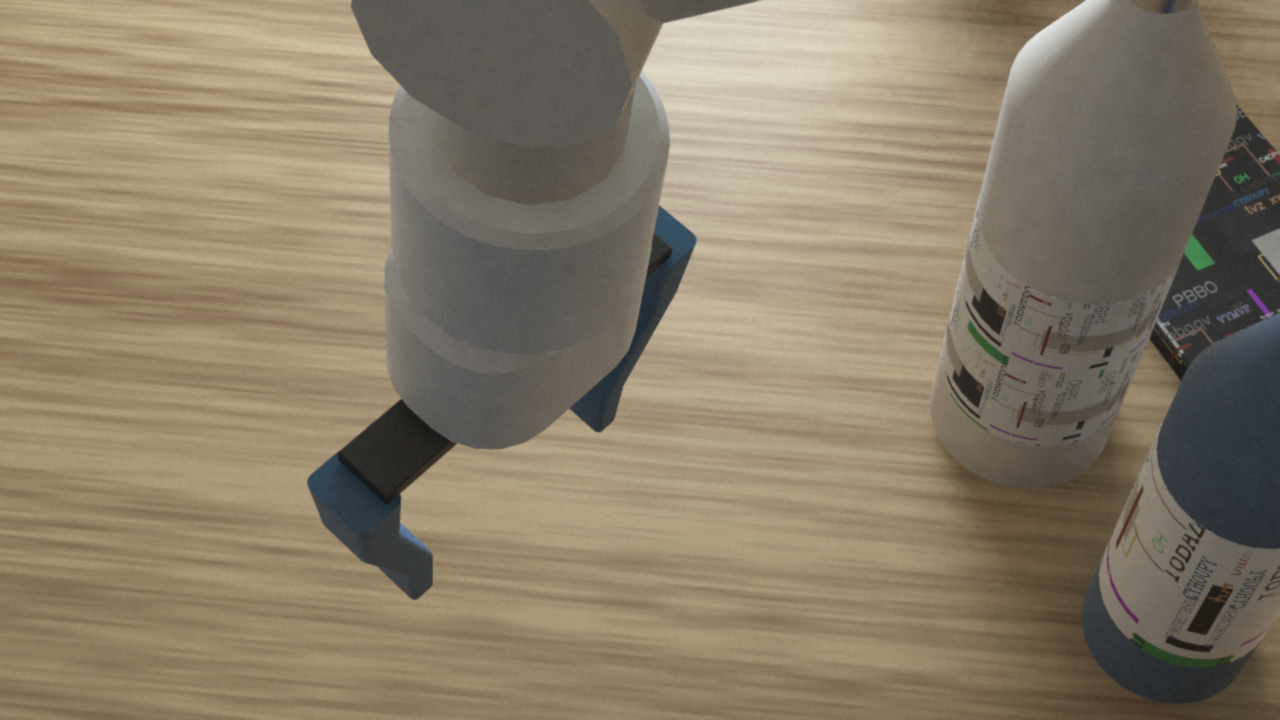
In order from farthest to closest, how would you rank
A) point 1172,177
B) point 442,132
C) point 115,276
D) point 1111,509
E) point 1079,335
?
point 115,276 → point 1111,509 → point 1079,335 → point 1172,177 → point 442,132

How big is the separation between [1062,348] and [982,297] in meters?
0.040

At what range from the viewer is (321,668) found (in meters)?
0.862

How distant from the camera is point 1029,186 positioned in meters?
0.746

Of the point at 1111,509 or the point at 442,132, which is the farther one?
the point at 1111,509

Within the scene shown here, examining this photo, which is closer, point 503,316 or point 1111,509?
point 503,316

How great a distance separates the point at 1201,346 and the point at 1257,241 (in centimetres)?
7.5

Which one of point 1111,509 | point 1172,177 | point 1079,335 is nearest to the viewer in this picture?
point 1172,177

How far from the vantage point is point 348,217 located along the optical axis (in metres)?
1.000

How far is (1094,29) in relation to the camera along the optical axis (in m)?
0.703

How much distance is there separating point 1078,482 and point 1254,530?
0.650ft

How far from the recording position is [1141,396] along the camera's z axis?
0.942 metres

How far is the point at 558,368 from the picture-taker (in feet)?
1.742

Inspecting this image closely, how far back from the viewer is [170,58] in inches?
41.71

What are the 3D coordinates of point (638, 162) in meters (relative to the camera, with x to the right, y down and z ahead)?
(0.000, -0.049, 0.477)

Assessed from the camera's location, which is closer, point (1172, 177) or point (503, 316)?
point (503, 316)

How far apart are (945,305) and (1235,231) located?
155mm

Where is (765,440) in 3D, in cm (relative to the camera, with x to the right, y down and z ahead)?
(6.1, 3.9, 92.7)

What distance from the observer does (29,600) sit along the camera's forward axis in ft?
2.885

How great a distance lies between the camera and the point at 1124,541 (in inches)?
31.47

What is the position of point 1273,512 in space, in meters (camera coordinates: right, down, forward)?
(0.233, 0.056, 0.705)

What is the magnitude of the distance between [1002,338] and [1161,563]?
11.9 cm

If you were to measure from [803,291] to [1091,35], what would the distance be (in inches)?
11.66
